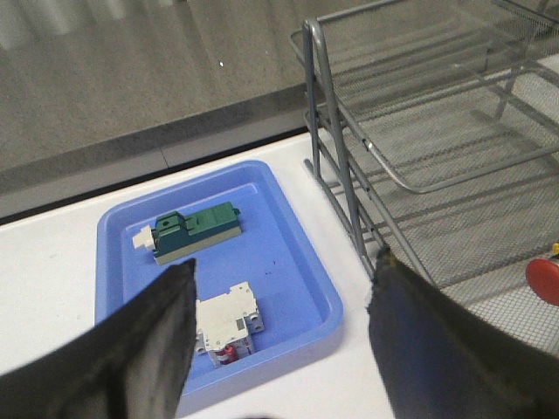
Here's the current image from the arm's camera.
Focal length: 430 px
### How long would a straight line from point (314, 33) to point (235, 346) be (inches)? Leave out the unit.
12

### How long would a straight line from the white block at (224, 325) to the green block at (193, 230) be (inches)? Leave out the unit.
6

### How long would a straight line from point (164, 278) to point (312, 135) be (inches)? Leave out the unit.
19

